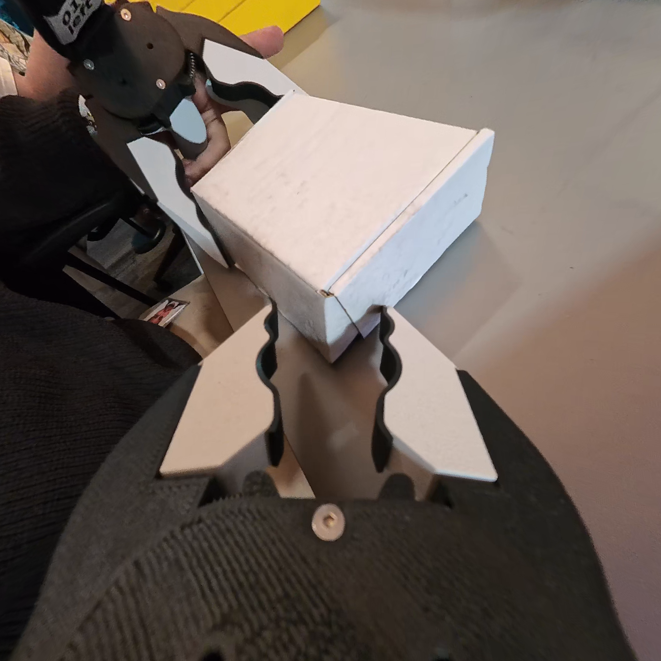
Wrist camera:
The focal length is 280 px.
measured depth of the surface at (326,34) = 0.350m
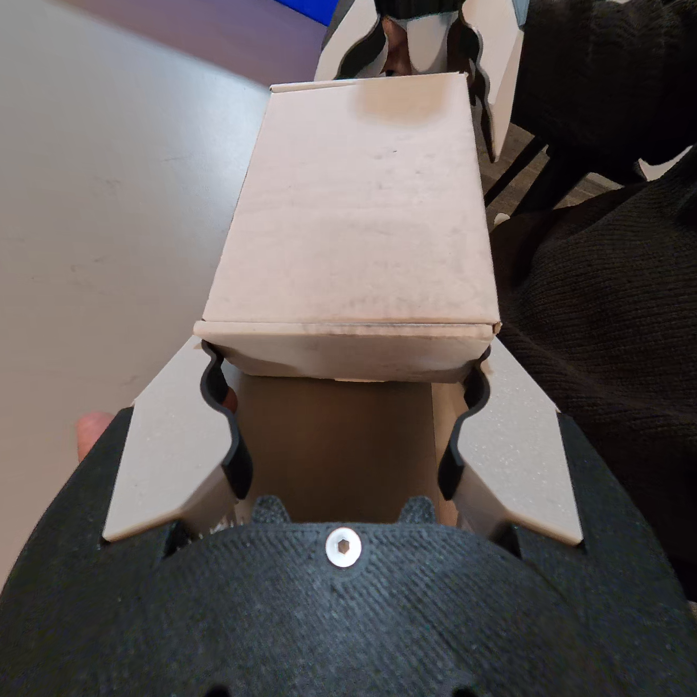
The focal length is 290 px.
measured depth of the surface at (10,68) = 0.171m
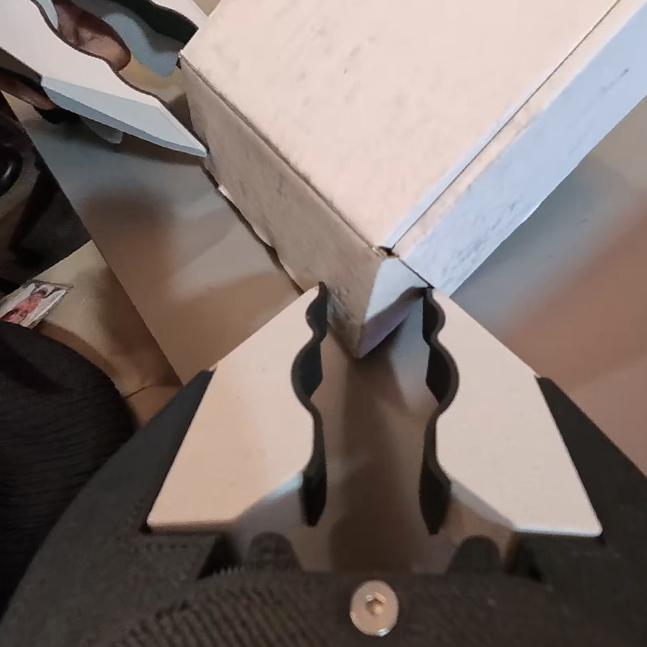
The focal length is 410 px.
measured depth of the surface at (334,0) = 0.148m
